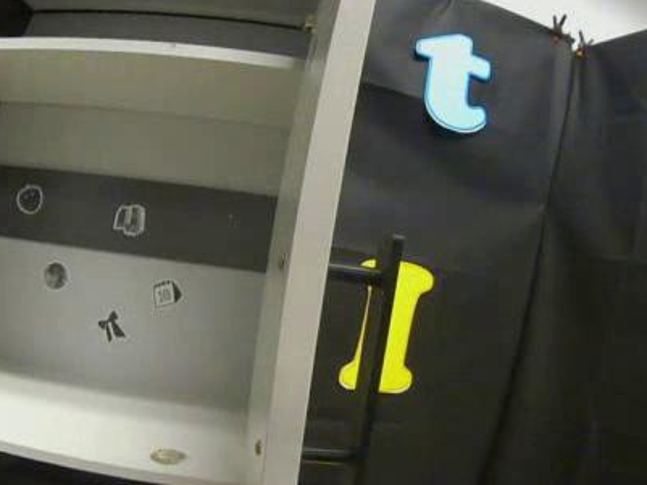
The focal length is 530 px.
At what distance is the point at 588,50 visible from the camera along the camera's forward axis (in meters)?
1.118

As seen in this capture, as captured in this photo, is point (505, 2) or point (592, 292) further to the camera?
point (505, 2)

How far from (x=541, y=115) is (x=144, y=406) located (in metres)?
1.079

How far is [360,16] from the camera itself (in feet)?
0.661

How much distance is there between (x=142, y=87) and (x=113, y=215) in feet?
0.779

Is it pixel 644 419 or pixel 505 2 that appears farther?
pixel 505 2

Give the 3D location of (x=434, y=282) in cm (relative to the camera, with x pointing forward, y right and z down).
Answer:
(104.4, 22.9, 9.3)

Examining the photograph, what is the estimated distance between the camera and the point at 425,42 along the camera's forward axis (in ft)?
3.431

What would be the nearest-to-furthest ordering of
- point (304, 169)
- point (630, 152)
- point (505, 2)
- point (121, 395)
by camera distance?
point (304, 169) → point (121, 395) → point (630, 152) → point (505, 2)

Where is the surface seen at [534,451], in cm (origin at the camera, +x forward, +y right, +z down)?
(95.9, 44.9, 51.0)

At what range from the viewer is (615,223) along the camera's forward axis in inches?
36.79

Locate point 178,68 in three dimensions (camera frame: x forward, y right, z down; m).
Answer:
(0.510, -0.157, -0.211)

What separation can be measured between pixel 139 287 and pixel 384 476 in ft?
2.326

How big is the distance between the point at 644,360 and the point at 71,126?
3.519 ft

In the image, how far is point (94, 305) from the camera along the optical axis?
726mm

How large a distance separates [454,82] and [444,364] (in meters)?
0.696

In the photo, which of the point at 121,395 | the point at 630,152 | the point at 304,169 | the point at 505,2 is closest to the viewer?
the point at 304,169

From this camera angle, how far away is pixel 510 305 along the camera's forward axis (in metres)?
1.088

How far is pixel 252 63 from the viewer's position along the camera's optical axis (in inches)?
18.83

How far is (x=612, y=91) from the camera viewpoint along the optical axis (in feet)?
3.332

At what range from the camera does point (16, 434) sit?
0.463 m

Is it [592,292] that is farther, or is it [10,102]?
[592,292]
